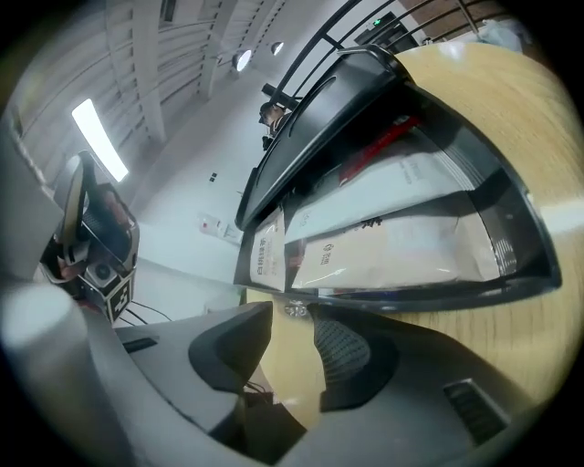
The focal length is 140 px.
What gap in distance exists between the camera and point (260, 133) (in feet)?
12.13

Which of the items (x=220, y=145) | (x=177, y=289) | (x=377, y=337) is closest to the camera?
(x=377, y=337)

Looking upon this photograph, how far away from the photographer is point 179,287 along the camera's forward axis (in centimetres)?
250.9

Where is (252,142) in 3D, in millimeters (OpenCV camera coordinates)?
(-1088, -2758, 3570)

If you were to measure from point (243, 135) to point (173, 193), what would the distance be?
98.99 inches

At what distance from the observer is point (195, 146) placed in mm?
2792

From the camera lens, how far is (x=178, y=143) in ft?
8.39

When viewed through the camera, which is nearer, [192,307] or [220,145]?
[192,307]

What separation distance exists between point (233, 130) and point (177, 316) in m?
4.99

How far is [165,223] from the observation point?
2.46 m

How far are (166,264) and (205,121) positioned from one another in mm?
3865

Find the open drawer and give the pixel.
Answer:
(511, 264)

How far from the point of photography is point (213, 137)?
3.02 metres

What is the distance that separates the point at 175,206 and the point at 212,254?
1.41 metres

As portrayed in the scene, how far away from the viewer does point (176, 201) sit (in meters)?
2.60

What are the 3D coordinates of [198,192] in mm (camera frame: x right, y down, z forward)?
(-2149, -1021, 2865)

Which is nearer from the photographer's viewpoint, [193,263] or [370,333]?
[370,333]

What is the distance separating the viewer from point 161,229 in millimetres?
2393

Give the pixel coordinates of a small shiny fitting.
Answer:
(294, 308)
